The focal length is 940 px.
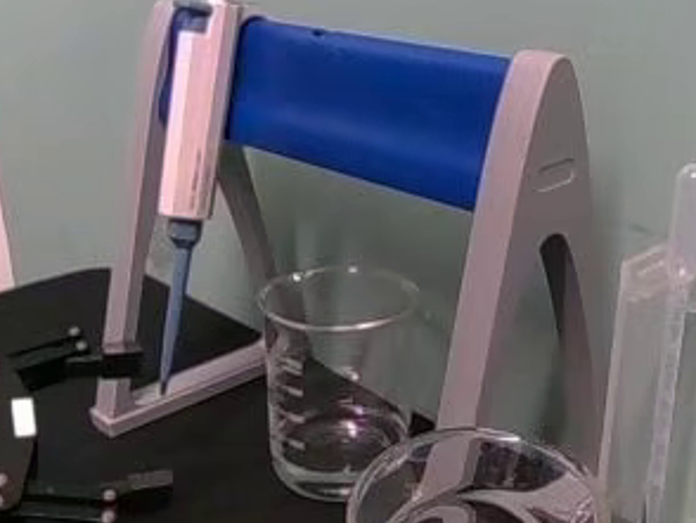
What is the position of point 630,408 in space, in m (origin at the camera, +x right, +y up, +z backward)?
(0.135, -0.070, -0.433)

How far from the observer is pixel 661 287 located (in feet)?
1.288

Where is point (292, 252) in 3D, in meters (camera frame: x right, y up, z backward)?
(-0.040, 0.007, -0.701)

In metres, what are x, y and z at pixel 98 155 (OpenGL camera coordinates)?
(-0.228, 0.097, -0.884)

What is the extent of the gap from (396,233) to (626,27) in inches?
8.52

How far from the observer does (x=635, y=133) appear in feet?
1.499

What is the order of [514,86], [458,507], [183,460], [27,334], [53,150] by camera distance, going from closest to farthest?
[458,507]
[514,86]
[183,460]
[27,334]
[53,150]

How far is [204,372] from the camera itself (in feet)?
2.213

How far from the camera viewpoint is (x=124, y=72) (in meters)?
0.810

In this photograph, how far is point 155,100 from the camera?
1.789ft

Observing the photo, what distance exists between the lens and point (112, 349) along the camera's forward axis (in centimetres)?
44.1

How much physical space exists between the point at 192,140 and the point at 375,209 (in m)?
0.145

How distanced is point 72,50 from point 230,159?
329 millimetres

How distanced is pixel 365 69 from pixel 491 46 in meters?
0.092

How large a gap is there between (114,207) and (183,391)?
294mm

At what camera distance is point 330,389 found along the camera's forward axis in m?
0.524

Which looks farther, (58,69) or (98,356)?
(58,69)

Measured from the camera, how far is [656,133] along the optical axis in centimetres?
44.9

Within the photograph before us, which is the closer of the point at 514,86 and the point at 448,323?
the point at 514,86

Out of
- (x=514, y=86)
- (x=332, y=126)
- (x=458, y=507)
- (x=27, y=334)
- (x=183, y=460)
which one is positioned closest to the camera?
(x=458, y=507)

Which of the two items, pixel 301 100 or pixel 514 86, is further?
pixel 301 100

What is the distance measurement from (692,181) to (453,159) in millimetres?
105

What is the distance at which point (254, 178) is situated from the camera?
0.707 metres
